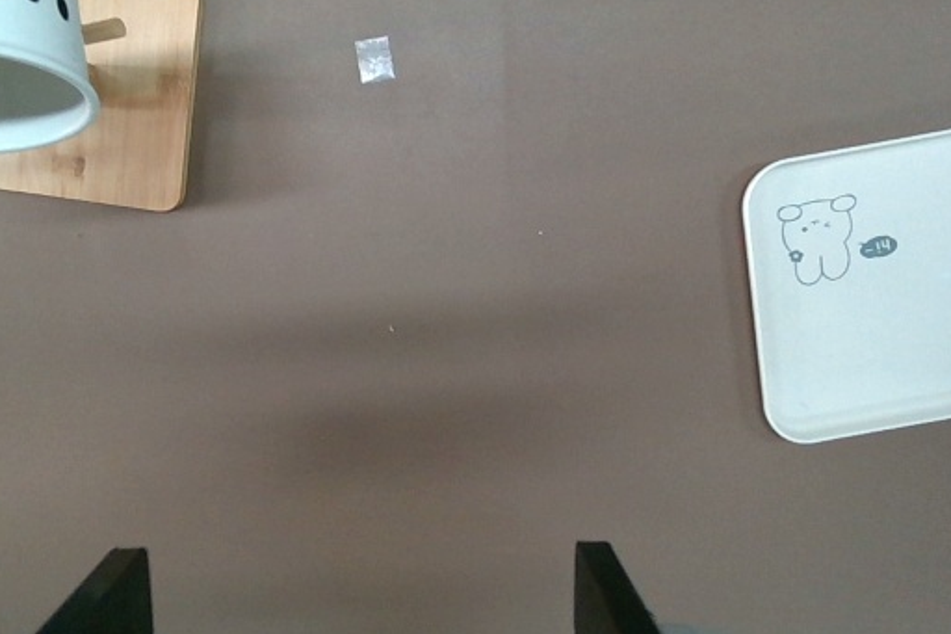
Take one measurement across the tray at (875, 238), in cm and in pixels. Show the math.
True size ≈ 21.9 cm
Opposite edges: (869, 146), (898, 427)
Size in the image = √((898 − 869)² + (427 − 146)²) = 282 px
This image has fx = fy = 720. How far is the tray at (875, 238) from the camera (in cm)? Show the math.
Distance = focal length × true size / size in the image = 720 × 21.9 / 282 = 55.9 cm
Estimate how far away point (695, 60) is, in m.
0.517
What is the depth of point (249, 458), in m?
0.554
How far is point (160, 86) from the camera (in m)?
0.501
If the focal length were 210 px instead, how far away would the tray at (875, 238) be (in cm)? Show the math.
Distance = focal length × true size / size in the image = 210 × 21.9 / 282 = 16.3 cm
